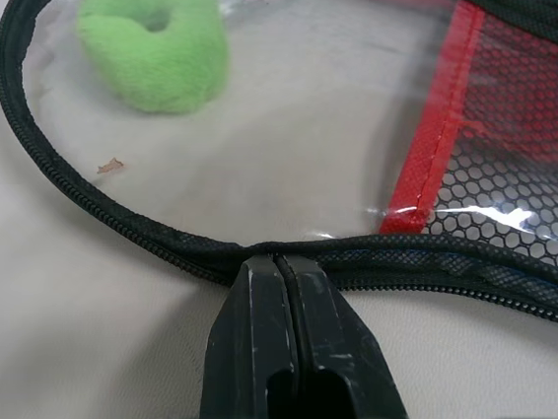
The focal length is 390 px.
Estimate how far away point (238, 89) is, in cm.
13.7
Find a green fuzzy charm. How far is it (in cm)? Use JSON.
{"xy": [158, 46], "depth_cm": 12.7}
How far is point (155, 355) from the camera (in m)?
0.09
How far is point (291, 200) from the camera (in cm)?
11.4
